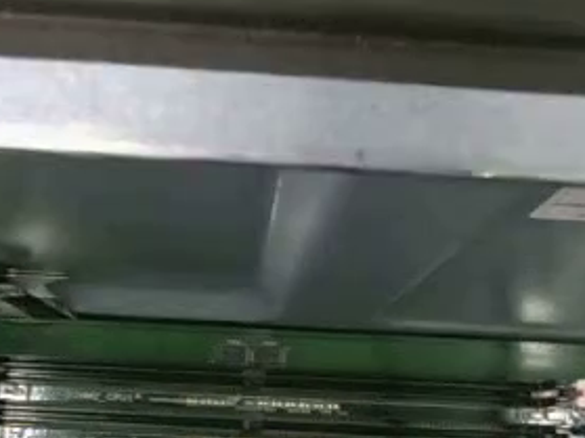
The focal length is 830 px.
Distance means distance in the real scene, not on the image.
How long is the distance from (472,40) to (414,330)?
0.143m

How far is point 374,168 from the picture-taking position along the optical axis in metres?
0.059

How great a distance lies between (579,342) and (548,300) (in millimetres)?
47

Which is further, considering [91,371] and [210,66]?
[91,371]

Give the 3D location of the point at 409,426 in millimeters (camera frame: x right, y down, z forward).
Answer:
(29, 51, 202)

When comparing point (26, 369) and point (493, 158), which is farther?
point (26, 369)

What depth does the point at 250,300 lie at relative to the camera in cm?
18.1

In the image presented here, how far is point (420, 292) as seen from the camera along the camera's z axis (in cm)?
16.1

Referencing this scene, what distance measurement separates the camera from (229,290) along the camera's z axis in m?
0.176

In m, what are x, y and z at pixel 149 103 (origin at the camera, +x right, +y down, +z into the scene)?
(-0.010, -0.008, 0.059)

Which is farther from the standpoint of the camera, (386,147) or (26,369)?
(26,369)

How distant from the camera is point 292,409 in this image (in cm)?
20.1

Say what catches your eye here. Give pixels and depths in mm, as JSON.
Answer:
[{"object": "case wall", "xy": [231, 110], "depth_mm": 59}]

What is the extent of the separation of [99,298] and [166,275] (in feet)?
0.093

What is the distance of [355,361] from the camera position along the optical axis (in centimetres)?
20.6

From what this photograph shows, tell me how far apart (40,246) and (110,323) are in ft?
0.173

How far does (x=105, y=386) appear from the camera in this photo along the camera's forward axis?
0.654ft

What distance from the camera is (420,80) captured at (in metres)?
0.061
